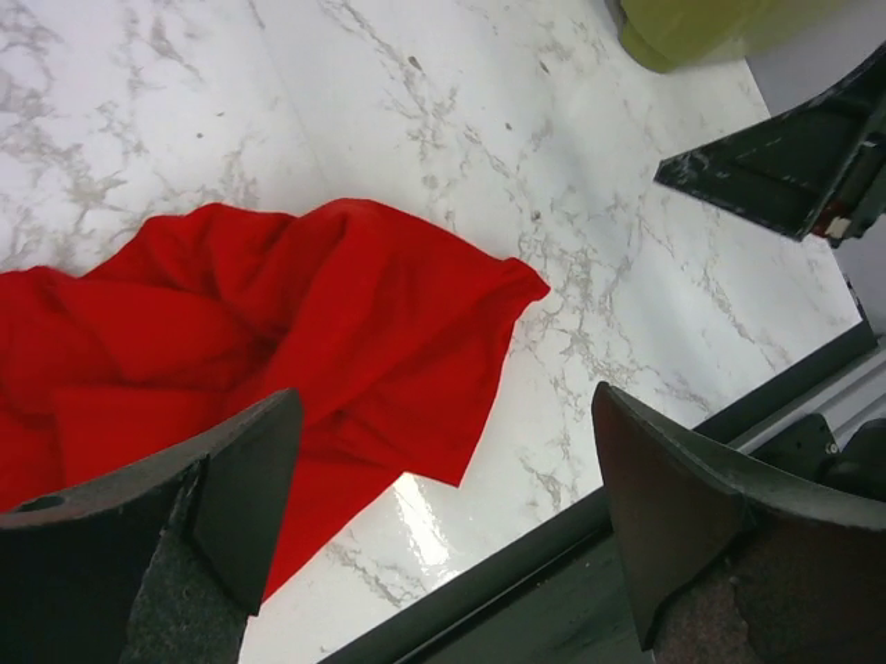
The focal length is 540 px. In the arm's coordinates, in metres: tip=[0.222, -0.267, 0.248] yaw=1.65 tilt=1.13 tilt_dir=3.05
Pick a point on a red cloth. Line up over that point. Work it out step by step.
Red cloth: pixel (352, 303)
Going straight down, the gripper lands at: (332, 433)
Offset right in the image ≈ 0.003 m
Offset up in the image ≈ 0.078 m
Image right, in the arm's axes = (cos(yaw), sin(yaw)) = (cos(1.65), sin(1.65)) = (-0.079, 0.997)
Image up, in the arm's axes = (-sin(yaw), cos(yaw)) = (-0.997, -0.079)
Move = offset right × image right + offset up × image up = 0.003 × (-0.079, 0.997) + 0.078 × (-0.997, -0.079) = (-0.078, -0.003) m
New position = tip + move = (0.222, -0.267) + (-0.078, -0.003) = (0.144, -0.270) m
Distance to move = √((-0.078)² + (-0.003)²) = 0.078 m
Lined up to begin with (within 0.02 m)? 0.078 ≥ 0.02, so no
